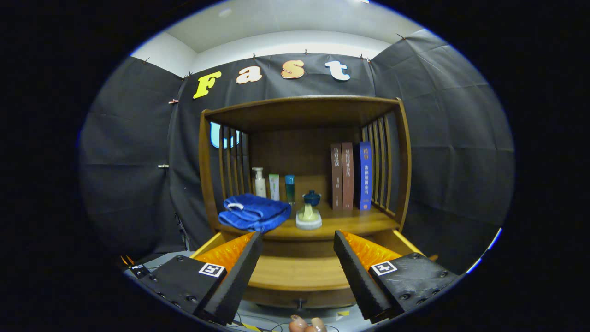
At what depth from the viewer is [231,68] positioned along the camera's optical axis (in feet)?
3.233

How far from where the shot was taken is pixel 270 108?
0.361 meters

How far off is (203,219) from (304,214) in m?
1.135

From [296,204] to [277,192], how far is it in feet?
0.317

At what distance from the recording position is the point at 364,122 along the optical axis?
0.529m

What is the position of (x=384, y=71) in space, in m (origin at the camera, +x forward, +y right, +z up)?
(0.818, 0.722, 0.964)

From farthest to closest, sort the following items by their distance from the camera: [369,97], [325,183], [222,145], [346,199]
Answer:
[325,183]
[346,199]
[222,145]
[369,97]

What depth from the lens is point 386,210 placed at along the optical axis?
40.7 cm

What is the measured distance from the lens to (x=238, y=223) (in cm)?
36.8

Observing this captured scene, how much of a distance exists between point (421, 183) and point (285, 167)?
79.6 cm

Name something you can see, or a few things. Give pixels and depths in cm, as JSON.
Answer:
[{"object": "white pump bottle", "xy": [259, 182], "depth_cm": 59.9}, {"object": "teal bottle", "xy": [289, 188], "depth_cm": 59.9}, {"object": "wooden cabinet", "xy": [304, 110], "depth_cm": 40.0}]

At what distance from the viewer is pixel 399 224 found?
31.8 cm

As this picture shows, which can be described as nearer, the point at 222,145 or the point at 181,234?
the point at 222,145

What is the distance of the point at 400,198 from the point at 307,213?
261mm

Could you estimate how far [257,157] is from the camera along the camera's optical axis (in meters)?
0.699

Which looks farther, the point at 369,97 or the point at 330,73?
the point at 330,73

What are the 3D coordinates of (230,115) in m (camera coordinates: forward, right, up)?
(0.380, -0.198, 0.189)

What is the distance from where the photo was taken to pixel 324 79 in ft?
3.153
